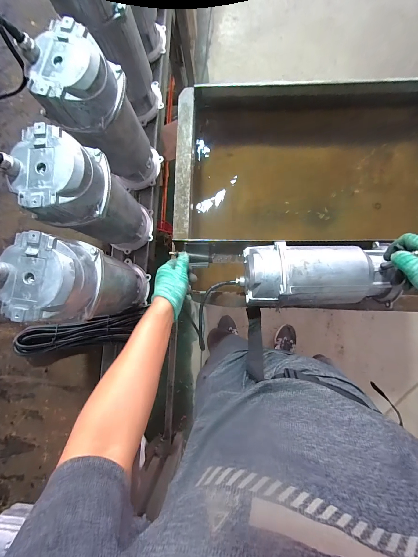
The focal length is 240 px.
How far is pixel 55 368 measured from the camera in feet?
2.028

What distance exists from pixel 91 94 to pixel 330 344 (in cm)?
147.4

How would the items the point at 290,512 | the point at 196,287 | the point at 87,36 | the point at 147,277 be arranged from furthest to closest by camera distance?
1. the point at 196,287
2. the point at 147,277
3. the point at 87,36
4. the point at 290,512

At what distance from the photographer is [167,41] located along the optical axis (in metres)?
0.693

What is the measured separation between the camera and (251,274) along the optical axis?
0.475 m

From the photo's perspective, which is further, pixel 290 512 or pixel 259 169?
pixel 259 169

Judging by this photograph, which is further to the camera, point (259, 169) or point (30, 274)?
point (259, 169)

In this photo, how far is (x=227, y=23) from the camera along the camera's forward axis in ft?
5.179

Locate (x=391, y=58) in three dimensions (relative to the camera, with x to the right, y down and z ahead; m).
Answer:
(1.111, -1.339, 1.482)

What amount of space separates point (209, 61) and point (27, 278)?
1873 millimetres

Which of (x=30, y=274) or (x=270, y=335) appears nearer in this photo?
(x=30, y=274)

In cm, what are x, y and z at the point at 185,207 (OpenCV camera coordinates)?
(-6.0, -18.4, 62.7)

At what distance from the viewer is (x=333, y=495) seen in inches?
7.58

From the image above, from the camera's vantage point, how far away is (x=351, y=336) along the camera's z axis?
4.432ft

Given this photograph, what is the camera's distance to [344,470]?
0.734 ft

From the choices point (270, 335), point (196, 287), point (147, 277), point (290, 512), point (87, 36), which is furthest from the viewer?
point (270, 335)

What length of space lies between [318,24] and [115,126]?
2.070 m

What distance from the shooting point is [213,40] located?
1.551m

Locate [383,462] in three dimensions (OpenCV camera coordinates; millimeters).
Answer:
(169, 179, 236)

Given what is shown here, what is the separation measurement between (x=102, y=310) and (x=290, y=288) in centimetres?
34.2

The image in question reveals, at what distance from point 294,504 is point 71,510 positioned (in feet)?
0.681

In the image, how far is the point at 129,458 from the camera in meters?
0.333

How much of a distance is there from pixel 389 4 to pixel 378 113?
1751mm
